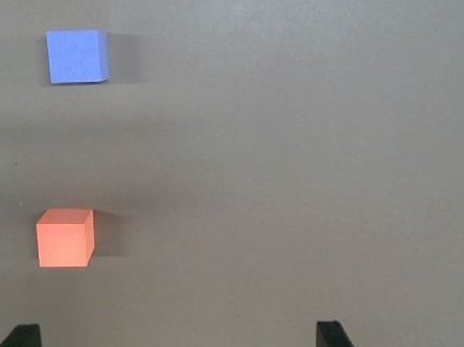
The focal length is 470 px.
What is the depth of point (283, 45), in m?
0.608
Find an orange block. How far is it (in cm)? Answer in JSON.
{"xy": [64, 230], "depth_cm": 59.8}
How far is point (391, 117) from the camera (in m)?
0.636
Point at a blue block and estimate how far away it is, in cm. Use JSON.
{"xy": [77, 51], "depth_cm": 54.6}
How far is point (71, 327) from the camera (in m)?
0.697
